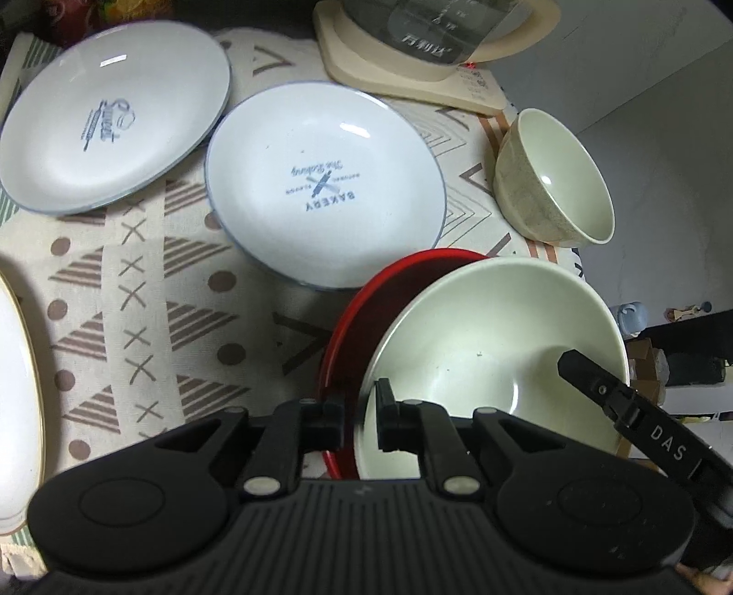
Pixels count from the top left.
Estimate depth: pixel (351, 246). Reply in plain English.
The camera is 23.6 centimetres from pixel (351, 246).
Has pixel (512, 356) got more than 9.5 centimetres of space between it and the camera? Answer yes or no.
Yes.
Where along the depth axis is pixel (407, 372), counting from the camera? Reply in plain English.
Approximately 17.7 centimetres.
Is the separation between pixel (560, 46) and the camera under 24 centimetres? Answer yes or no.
No.
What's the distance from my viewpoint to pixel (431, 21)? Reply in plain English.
Roughly 19.9 centimetres from the viewpoint.
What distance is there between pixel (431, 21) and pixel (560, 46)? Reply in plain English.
I'd say 42.9 centimetres.
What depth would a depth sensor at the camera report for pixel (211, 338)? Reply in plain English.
Depth: 19.3 centimetres.
